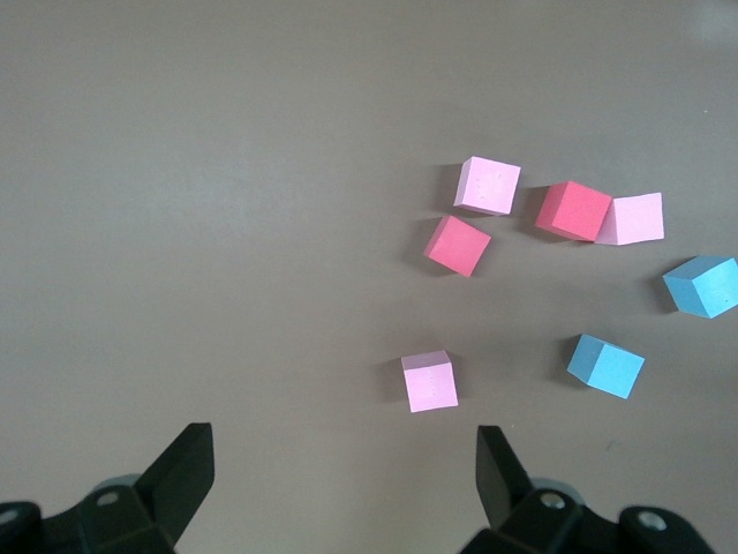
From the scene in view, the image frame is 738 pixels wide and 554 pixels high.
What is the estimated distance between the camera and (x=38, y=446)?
645 millimetres

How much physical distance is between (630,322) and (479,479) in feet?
1.971

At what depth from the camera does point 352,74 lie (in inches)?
23.62

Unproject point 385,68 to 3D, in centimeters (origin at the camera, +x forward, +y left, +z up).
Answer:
(60.0, -1.8, 28.8)

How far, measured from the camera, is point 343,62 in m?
0.598

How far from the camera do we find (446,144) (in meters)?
0.613

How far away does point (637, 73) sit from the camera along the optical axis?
0.607 meters

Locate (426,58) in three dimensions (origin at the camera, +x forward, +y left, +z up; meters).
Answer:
(0.600, -0.072, 0.302)

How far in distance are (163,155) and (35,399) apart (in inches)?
15.67

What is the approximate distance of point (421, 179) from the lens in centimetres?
61.7

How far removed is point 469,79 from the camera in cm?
60.4

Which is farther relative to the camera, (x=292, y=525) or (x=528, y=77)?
(x=292, y=525)

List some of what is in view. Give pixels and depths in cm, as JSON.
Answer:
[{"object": "pink block", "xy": [429, 382], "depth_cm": 58.6}]

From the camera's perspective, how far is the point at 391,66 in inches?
23.63

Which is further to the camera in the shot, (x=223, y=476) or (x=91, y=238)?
(x=223, y=476)

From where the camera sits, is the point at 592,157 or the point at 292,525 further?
the point at 292,525

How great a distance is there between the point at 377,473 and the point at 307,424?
129 millimetres

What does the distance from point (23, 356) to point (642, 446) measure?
91.3cm
